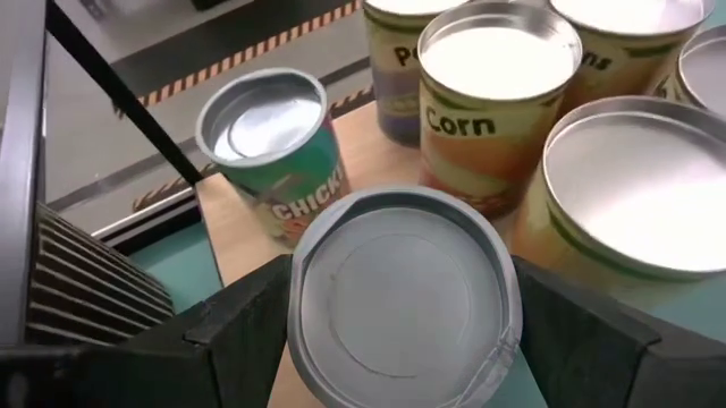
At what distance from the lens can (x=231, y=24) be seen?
68.89 inches

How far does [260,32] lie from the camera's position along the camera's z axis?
1689mm

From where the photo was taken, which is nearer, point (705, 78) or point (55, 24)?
point (705, 78)

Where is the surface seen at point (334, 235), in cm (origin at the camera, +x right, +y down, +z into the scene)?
(-1.0, 0.8, 10.9)

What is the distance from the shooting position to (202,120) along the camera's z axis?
17.5cm

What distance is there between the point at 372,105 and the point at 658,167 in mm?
194

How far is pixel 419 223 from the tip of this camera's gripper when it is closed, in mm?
15

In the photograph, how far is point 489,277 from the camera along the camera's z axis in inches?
4.00

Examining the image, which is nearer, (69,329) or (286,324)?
(286,324)

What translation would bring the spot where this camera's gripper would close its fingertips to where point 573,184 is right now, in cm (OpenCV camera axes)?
(5.8, -2.7, 1.0)

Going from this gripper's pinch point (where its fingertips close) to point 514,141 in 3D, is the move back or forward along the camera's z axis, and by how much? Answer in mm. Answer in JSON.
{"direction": "forward", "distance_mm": 46}

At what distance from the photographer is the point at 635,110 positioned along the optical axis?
132mm

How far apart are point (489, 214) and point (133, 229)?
261mm

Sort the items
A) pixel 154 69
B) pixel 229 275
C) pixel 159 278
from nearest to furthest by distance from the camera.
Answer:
pixel 229 275 → pixel 159 278 → pixel 154 69

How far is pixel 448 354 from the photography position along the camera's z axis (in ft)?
0.311

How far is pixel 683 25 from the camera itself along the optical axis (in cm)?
14.9

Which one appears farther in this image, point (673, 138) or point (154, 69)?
point (154, 69)

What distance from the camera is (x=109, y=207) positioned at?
1.218 m

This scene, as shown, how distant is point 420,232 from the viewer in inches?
4.30

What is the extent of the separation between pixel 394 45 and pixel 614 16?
10.0 cm

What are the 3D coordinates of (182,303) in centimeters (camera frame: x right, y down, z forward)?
(-13.2, 6.9, 26.2)

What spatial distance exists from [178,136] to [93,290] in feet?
4.477

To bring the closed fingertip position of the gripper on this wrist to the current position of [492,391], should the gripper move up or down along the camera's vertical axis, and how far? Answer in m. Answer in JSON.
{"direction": "down", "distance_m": 0.025}

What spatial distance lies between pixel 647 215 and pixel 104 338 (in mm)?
237

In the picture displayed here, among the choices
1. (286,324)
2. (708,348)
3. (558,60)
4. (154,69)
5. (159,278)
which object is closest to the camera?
(708,348)

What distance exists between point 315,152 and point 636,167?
0.405ft

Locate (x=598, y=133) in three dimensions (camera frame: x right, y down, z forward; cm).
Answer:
(8.3, -2.7, 12.9)
